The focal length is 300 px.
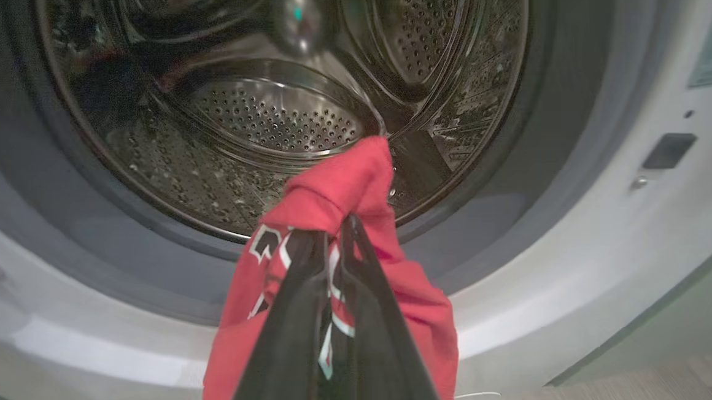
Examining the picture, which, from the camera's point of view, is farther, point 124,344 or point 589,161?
point 124,344

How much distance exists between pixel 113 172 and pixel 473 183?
10.72 inches

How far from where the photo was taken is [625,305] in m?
0.257

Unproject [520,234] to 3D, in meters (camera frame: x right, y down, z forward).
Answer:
(0.107, 0.023, 0.202)

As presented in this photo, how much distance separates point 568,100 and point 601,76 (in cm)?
2.0

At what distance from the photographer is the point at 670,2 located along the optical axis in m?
0.112

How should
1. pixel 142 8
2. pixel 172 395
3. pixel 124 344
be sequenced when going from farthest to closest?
pixel 142 8, pixel 172 395, pixel 124 344

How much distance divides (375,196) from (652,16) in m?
0.132

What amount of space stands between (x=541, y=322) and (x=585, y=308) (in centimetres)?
3.5

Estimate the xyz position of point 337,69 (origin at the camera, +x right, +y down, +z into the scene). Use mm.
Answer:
(-31, -215, 489)

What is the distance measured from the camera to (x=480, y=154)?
23.5 centimetres

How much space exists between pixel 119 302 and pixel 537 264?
0.311 m

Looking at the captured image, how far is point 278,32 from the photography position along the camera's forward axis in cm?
45.1

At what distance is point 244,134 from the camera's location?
525 millimetres

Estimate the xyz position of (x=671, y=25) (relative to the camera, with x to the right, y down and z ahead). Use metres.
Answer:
(0.132, -0.073, 0.120)

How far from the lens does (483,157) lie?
229 millimetres

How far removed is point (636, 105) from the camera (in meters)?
0.144

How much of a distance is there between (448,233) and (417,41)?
349 mm

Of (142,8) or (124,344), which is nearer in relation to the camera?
(124,344)

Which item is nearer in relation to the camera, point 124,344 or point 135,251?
point 135,251

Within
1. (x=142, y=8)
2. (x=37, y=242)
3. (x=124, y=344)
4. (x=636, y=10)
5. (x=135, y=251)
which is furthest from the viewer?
(x=142, y=8)

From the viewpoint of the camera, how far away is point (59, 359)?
0.231 metres

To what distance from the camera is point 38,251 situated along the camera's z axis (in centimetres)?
16.4
